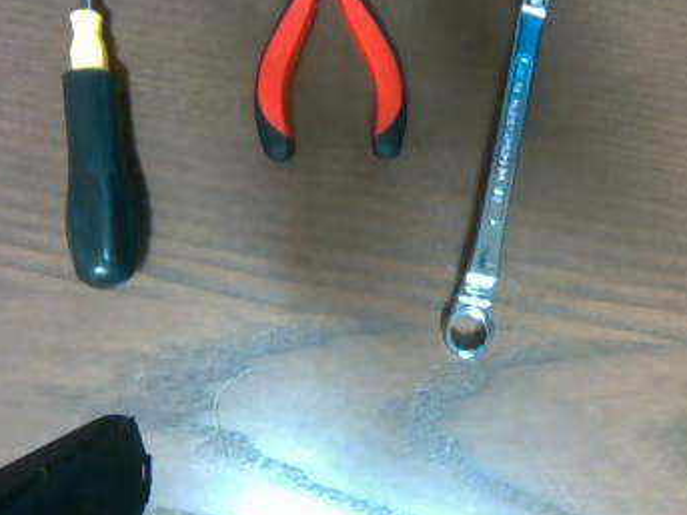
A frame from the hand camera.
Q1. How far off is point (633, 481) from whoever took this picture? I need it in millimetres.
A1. 241 millimetres

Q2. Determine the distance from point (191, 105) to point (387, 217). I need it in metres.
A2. 0.085 metres

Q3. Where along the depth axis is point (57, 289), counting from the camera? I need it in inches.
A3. 10.1 inches

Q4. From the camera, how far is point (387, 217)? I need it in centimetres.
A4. 25.1 centimetres

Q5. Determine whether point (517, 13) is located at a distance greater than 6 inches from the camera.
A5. yes

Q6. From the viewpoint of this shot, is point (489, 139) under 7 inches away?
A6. no

